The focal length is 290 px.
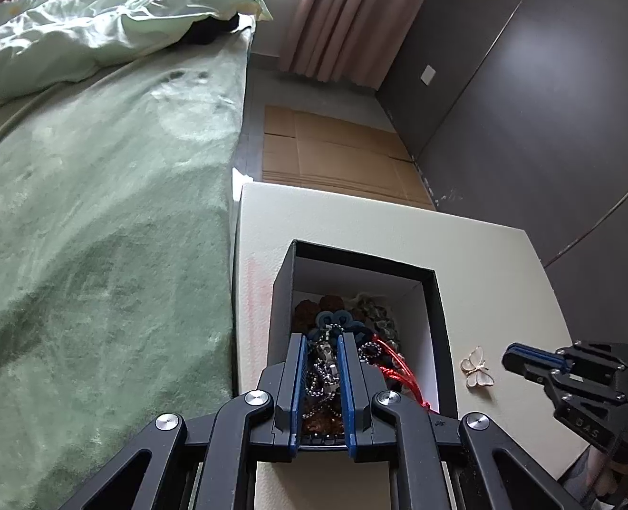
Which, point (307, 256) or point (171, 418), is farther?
point (307, 256)

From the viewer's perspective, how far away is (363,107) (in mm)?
1468

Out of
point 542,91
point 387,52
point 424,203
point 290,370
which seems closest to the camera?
point 290,370

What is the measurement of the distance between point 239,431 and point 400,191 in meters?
1.14

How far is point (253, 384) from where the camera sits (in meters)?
0.17

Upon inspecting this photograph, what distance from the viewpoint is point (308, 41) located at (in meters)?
1.21

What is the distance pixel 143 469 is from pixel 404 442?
0.222 feet

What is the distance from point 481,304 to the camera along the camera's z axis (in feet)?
0.91

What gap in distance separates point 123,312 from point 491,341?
0.33 metres

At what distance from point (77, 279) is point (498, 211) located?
1.02 m

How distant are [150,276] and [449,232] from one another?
314mm

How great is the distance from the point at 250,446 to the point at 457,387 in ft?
0.71

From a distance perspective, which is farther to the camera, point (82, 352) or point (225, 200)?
point (225, 200)

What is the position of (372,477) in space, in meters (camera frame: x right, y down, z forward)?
(0.040, 0.151, 0.154)

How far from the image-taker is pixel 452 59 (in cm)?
95.9

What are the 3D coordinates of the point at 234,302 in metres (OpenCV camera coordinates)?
(-0.060, 0.036, 0.214)

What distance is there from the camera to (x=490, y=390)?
22.1cm

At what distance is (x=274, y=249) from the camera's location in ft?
0.78

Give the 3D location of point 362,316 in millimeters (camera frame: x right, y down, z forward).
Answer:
(34, 44, 203)

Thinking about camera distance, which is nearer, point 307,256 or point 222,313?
point 307,256

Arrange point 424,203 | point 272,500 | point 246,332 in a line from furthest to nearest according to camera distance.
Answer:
point 424,203
point 246,332
point 272,500

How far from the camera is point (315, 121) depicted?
1220mm

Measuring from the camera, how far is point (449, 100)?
1.01m
